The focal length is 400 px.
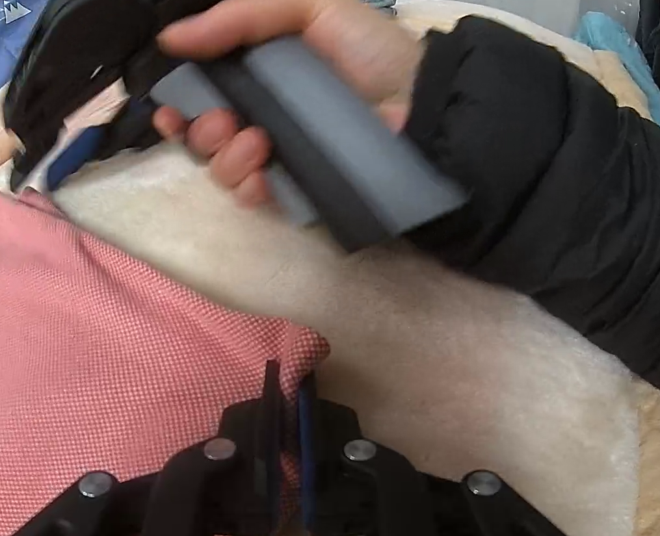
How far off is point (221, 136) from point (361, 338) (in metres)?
0.095

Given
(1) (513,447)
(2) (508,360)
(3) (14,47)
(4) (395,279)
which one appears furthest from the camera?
(3) (14,47)

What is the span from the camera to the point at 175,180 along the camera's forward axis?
0.194 meters

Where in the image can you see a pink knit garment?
(13,350)

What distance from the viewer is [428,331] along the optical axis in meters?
0.149

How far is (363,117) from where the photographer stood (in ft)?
0.418

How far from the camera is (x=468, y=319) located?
0.151 meters

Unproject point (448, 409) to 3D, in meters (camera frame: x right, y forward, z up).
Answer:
(0.043, 0.130, -0.050)

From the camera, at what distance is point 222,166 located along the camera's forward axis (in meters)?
0.149

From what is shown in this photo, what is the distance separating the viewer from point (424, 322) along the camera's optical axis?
0.495 feet

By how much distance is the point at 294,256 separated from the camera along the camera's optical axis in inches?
6.60

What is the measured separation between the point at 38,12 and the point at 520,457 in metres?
1.266

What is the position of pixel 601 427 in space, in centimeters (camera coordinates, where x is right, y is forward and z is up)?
(11.1, 12.0, -6.3)

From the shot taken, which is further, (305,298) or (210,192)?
(210,192)

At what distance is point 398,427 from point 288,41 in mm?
145

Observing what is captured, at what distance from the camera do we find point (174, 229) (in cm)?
17.7

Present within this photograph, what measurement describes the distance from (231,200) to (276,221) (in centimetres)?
2.7

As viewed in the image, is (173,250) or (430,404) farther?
(173,250)
